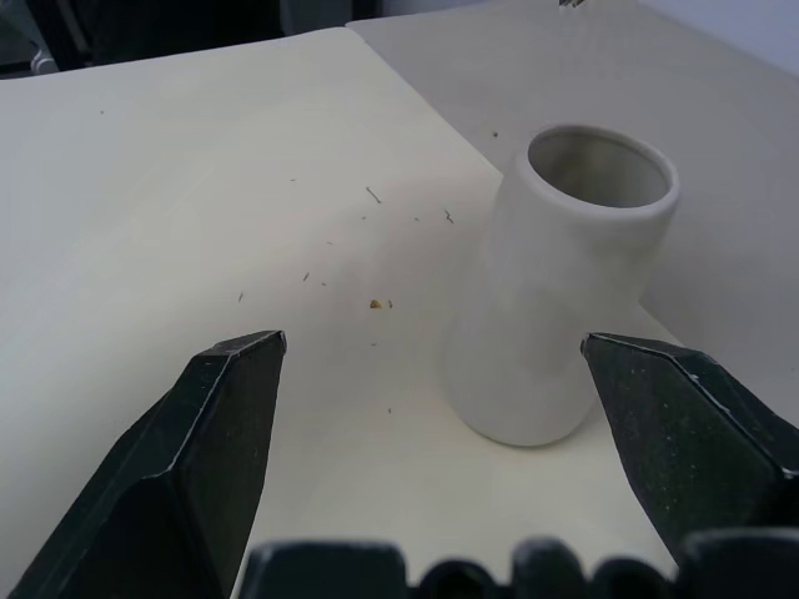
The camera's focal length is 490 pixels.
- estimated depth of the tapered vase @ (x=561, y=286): 18.4 cm
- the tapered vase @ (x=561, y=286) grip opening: 6.5 cm
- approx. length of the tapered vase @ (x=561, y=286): 15.1 cm
